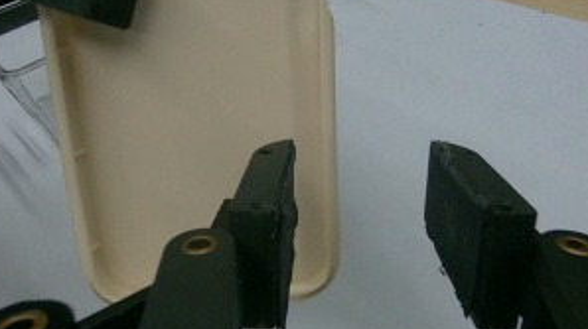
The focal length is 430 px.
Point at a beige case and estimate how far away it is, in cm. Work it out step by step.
Pixel: (190, 87)
Edges: (56, 109), (334, 101)
Apparent size = sqrt((334 - 56)^2 + (109 - 101)^2) = 278 px
True size: about 8.2 cm
Distance from the camera = focal length * true size / apparent size = 430 * 8.2 / 278 = 12.7 cm
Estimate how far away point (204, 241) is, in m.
0.066
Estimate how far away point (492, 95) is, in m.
0.296
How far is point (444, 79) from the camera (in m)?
0.314
